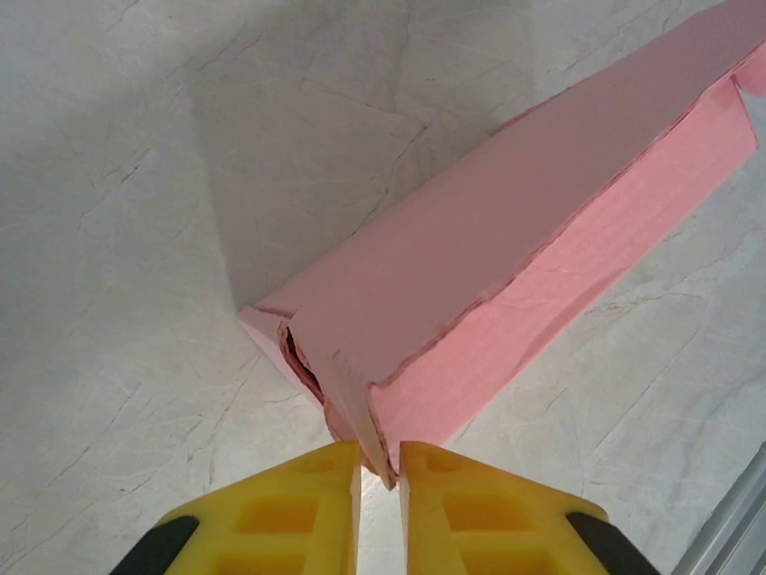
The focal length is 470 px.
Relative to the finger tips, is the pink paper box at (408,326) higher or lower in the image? Higher
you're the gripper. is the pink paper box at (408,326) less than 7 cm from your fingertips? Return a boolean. True
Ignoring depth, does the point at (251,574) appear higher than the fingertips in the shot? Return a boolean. False
